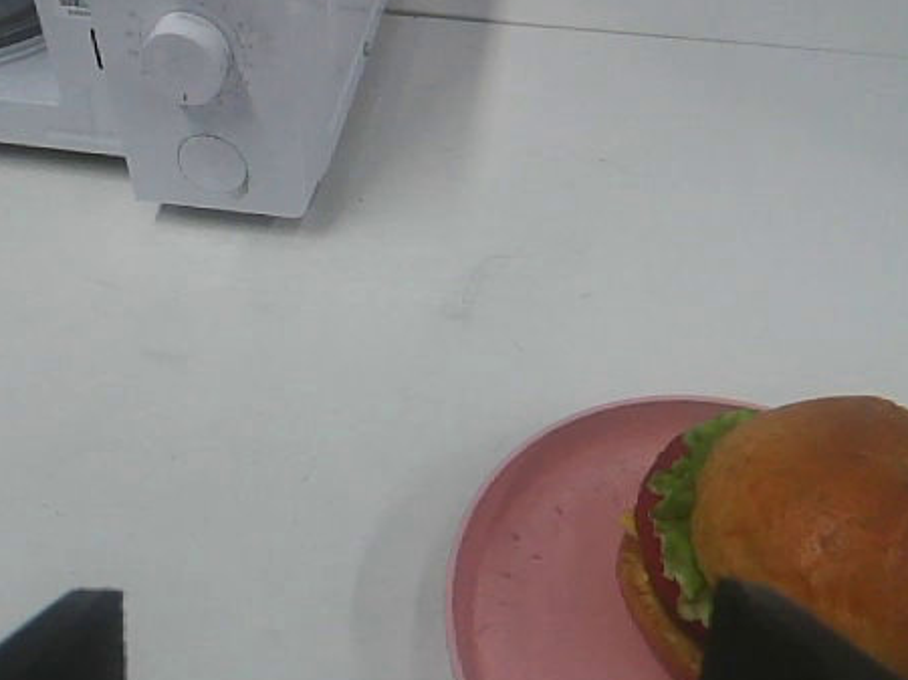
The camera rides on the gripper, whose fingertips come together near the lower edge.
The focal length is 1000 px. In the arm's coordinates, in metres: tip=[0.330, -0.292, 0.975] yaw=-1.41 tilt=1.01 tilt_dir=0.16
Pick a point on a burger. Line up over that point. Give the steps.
Burger: at (838, 527)
Going straight down, the gripper lands: below the picture
Error right in the picture ≈ 0.133 m
Error up in the picture ≈ 0.102 m
Picture right, in the arm's axes = (cos(yaw), sin(yaw)) = (cos(-1.41), sin(-1.41)) = (0.160, -0.987)
Picture up, in the arm's axes = (-sin(yaw), cos(yaw)) = (0.987, 0.160)
Move = error right · picture right + error up · picture up = 0.133 · (0.160, -0.987) + 0.102 · (0.987, 0.160) = (0.122, -0.115) m
Goal = tip + move = (0.330, -0.292) + (0.122, -0.115) = (0.452, -0.407) m
Length of the move = √(0.122² + (-0.115)²) = 0.168 m
Lined up to begin with (within 0.02 m)? 0.168 ≥ 0.02, so no
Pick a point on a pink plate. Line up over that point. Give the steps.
Pink plate: at (545, 620)
Going straight down, the gripper lands: below the picture
Error right in the picture ≈ 0.060 m
Error up in the picture ≈ 0.114 m
Picture right, in the arm's axes = (cos(yaw), sin(yaw)) = (cos(-1.41), sin(-1.41)) = (0.160, -0.987)
Picture up, in the arm's axes = (-sin(yaw), cos(yaw)) = (0.987, 0.160)
Move = error right · picture right + error up · picture up = 0.060 · (0.160, -0.987) + 0.114 · (0.987, 0.160) = (0.122, -0.041) m
Goal = tip + move = (0.330, -0.292) + (0.122, -0.041) = (0.452, -0.333) m
Length of the move = √(0.122² + (-0.041)²) = 0.129 m
Lined up to begin with (within 0.02 m)? 0.129 ≥ 0.02, so no
